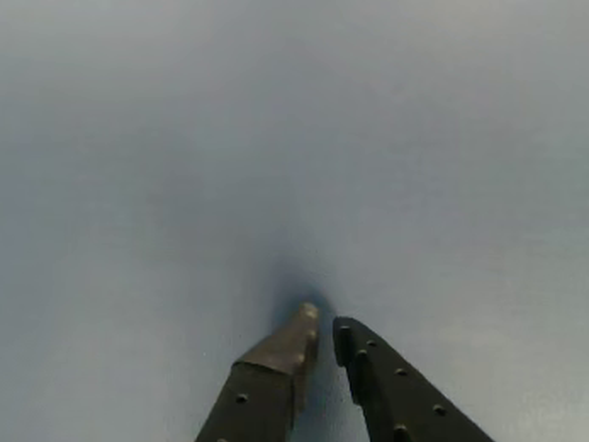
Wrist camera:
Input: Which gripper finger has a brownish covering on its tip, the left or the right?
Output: The left finger has the brownish covering on its tip.
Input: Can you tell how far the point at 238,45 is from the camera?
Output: about 13.0 centimeters
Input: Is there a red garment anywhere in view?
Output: No, there is no red garment in view.
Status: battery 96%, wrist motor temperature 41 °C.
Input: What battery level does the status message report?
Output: 96%
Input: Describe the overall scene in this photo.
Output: The tips of a dark two-fingered gripper reach in from the bottom of the view. Beyond them is a plain, smooth, blue-grey surface with soft shading and no separate objects on it.
